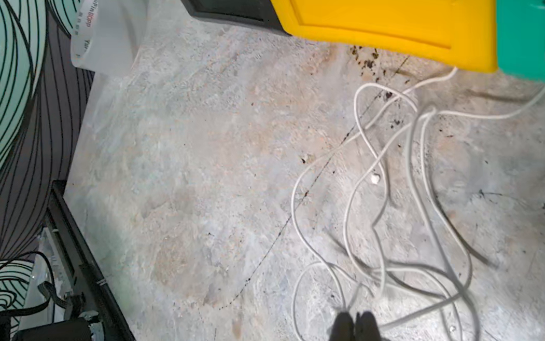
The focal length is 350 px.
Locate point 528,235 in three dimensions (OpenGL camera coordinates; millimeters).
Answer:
(100, -25, -122)

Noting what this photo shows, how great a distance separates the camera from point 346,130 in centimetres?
19.6

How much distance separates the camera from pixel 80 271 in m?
0.479

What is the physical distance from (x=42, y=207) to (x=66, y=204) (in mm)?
88

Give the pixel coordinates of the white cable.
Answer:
(380, 202)

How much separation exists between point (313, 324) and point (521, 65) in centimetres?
16.7

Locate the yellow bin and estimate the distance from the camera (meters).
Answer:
[380,13], 0.134 meters

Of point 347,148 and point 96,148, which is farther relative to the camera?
point 96,148

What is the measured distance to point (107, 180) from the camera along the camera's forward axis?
1.566 feet

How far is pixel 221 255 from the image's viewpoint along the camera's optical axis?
0.283 metres

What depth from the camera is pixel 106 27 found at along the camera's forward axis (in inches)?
16.55

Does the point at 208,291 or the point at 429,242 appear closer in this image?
the point at 429,242

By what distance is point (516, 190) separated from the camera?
125 mm

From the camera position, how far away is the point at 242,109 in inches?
10.92

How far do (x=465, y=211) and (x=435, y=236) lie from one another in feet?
0.060

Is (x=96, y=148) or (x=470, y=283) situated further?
(x=96, y=148)

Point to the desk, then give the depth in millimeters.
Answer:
(191,202), 323 millimeters

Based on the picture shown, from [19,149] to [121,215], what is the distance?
27.6 cm

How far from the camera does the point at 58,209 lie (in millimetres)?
616

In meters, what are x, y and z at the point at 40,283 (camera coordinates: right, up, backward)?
(-0.319, -0.145, -0.615)
